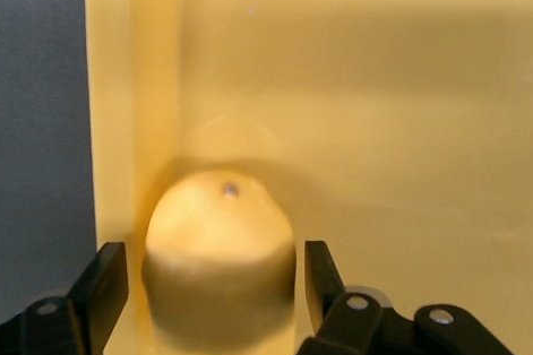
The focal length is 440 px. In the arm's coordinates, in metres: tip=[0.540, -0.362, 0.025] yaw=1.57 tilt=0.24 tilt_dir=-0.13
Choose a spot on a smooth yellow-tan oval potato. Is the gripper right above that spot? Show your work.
Smooth yellow-tan oval potato: at (220, 240)
Spot straight below the gripper: (215, 280)
Gap right in the picture ~ 0.004 m
Gap up in the picture ~ 0.029 m
Picture right, in the arm's axes = (cos(yaw), sin(yaw)) = (cos(1.57), sin(1.57)) = (0.001, 1.000)
Picture up, in the arm's axes = (-sin(yaw), cos(yaw)) = (-1.000, 0.001)
Move = gap right * picture right + gap up * picture up = 0.004 * (0.001, 1.000) + 0.029 * (-1.000, 0.001) = (-0.029, 0.004) m
New position = tip + move = (0.540, -0.362) + (-0.029, 0.004) = (0.511, -0.358) m
Distance to move = sqrt((-0.029)**2 + 0.004**2) = 0.029 m
Lined up (within 0.02 m)? 0.029 >= 0.02, so no
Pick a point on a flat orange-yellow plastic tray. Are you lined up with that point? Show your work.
Flat orange-yellow plastic tray: at (353, 8)
Spot straight below the gripper: (215, 280)
Gap right in the picture ~ 0.050 m
Gap up in the picture ~ 0.097 m
Picture right, in the arm's axes = (cos(yaw), sin(yaw)) = (cos(1.57), sin(1.57)) = (0.001, 1.000)
Picture up, in the arm's axes = (-sin(yaw), cos(yaw)) = (-1.000, 0.001)
Move = gap right * picture right + gap up * picture up = 0.050 * (0.001, 1.000) + 0.097 * (-1.000, 0.001) = (-0.097, 0.050) m
New position = tip + move = (0.540, -0.362) + (-0.097, 0.050) = (0.443, -0.312) m
Distance to move = sqrt((-0.097)**2 + 0.050**2) = 0.109 m
Lined up (within 0.02 m)? 0.109 >= 0.02, so no
